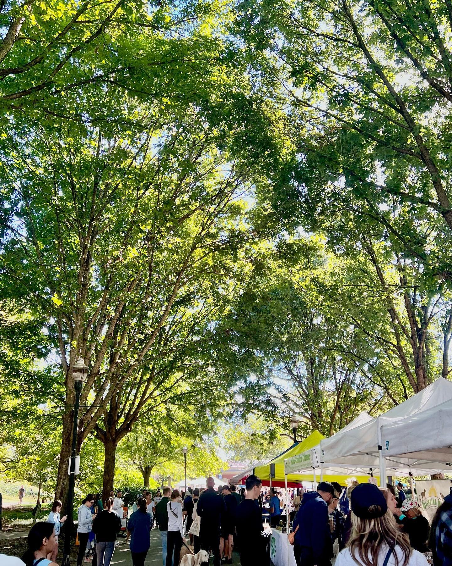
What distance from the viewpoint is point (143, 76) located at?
7.97m

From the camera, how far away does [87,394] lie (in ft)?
44.7

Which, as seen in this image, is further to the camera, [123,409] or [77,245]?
[123,409]

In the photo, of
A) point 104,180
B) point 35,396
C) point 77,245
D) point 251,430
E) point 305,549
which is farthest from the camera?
point 251,430

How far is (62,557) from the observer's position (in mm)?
11578

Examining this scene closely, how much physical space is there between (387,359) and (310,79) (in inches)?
522

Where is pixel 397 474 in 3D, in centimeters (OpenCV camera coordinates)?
(648, 722, 1736)

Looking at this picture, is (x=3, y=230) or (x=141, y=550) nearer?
(x=141, y=550)

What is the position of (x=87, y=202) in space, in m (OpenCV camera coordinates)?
(-4.08, -2.37, 13.53)

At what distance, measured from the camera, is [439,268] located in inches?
311

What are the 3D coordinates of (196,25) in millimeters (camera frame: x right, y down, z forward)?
(-733, -6342, 11344)

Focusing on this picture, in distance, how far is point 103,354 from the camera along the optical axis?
13406 millimetres

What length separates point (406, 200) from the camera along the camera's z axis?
30.6 ft

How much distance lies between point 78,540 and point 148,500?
6.80 feet

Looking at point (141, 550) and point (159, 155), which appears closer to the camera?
point (141, 550)

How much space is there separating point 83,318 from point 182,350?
548 centimetres

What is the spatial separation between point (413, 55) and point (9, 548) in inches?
670

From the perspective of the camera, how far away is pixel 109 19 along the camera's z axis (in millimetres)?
7020

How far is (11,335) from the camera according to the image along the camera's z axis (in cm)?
1625

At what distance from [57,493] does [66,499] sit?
3.37 ft

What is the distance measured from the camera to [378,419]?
6832mm

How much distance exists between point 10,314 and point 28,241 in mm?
4286

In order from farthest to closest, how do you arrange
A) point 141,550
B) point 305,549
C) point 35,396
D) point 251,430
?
point 251,430 → point 35,396 → point 141,550 → point 305,549
